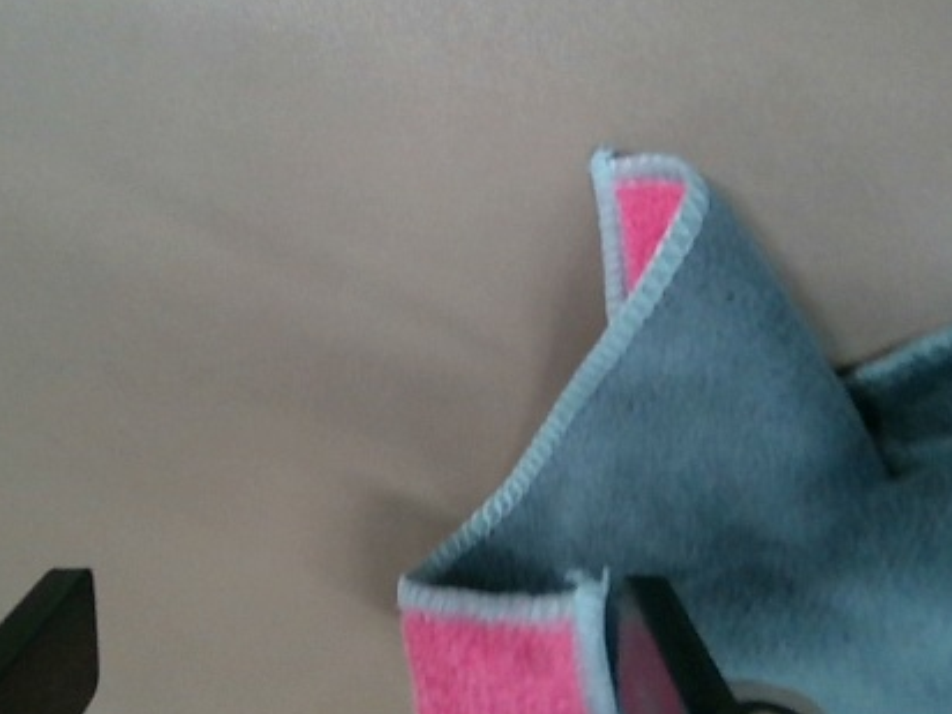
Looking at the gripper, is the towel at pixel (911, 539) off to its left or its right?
right
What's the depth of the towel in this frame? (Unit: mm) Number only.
170
